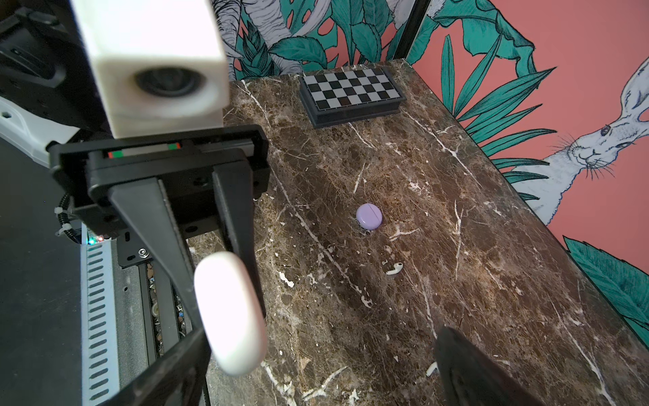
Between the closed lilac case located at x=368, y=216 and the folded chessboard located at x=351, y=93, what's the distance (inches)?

11.9 inches

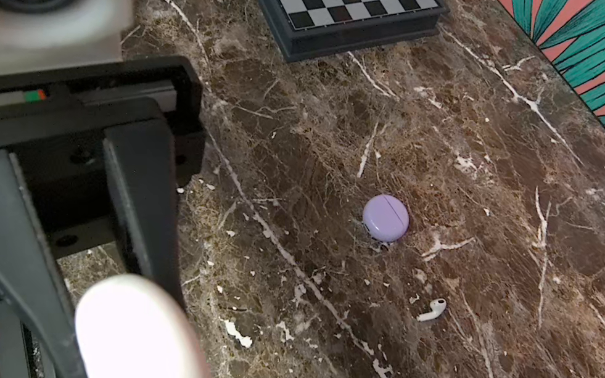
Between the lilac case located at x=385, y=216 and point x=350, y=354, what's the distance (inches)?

5.3 inches

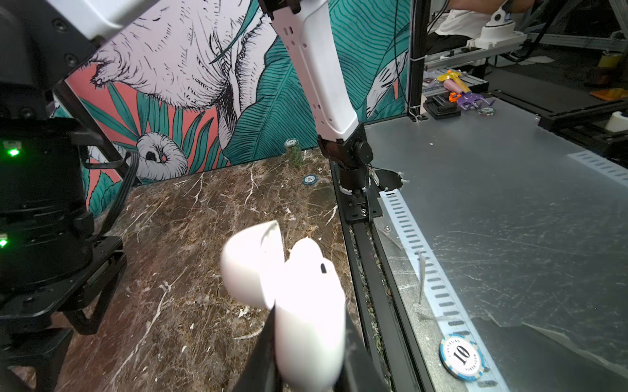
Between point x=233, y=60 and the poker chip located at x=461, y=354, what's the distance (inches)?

29.5 inches

